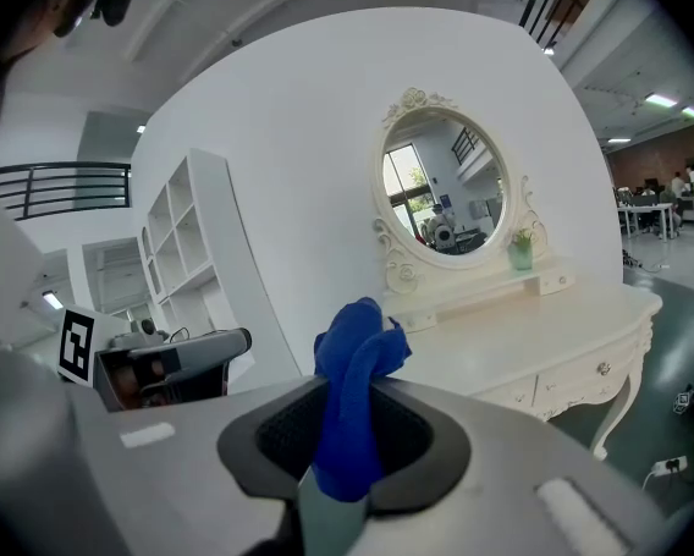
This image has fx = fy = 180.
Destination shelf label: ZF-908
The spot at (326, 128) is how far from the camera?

702 mm

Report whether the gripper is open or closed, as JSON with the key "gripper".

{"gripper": "closed"}

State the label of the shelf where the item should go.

The item should go to the shelf labelled ZF-908.

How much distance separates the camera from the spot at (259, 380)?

762 mm

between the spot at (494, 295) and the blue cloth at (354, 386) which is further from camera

The spot at (494, 295)

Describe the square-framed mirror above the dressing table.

The mirror above the dressing table isn't square; it has an oval frame.

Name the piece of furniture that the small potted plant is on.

On the white dressing table

